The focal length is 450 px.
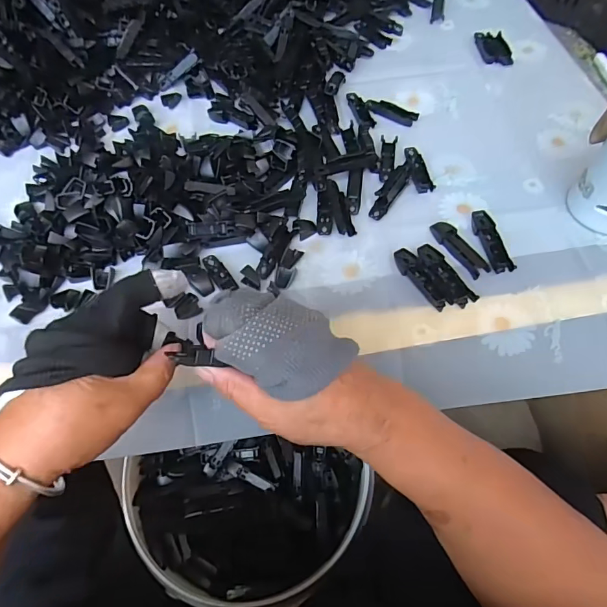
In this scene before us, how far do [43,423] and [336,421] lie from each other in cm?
15.8

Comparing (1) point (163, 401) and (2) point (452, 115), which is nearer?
(1) point (163, 401)

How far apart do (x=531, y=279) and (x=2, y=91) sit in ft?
2.010

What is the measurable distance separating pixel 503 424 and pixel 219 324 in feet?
2.462

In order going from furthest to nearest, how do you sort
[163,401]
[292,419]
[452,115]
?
[452,115]
[163,401]
[292,419]

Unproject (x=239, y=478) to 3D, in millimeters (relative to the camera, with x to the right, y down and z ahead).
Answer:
(-74, 203, 518)

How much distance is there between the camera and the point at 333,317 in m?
0.400

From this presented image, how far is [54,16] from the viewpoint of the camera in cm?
54.7

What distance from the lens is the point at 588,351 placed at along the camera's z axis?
14.90 inches

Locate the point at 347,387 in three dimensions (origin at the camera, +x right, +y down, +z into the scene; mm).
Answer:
(26, 49, 263)

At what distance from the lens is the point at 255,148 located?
46.6 centimetres

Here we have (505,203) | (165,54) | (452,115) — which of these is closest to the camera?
(505,203)

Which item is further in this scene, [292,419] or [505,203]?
[505,203]

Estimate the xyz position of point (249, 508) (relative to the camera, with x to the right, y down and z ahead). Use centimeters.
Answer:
(-6.3, 23.7, 51.7)

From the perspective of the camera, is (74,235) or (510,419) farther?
(510,419)

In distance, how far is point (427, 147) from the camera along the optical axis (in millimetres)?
492

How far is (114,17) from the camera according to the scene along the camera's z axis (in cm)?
56.2

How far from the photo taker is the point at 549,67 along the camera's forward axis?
1.818ft

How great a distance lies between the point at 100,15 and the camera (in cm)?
55.5

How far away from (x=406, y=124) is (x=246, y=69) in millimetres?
210

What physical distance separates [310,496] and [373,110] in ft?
1.487

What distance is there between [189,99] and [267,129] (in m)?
0.121

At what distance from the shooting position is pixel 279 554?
505 mm
